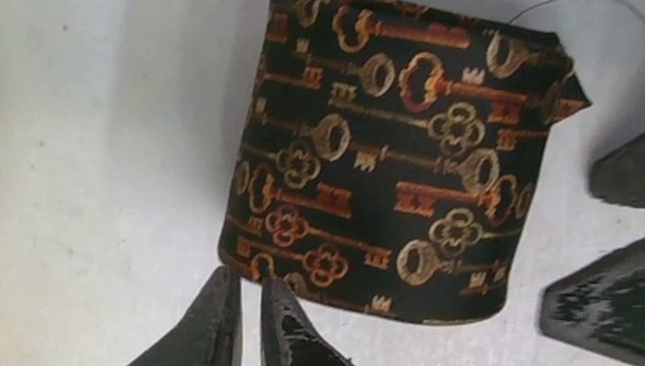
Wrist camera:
(1) Is pixel (x=66, y=9) nearer than 9cm to the camera or not?
A) Yes B) No
Solution: B) No
(2) Need depth of pixel (x=596, y=155) from the camera.
A) 90cm B) 172cm C) 47cm D) 25cm
Solution: D) 25cm
(3) Pixel (x=27, y=181) — depth?
A) 65cm B) 38cm C) 22cm D) 13cm
Solution: C) 22cm
(4) depth of pixel (x=588, y=230)
A) 25cm B) 17cm
Solution: A) 25cm
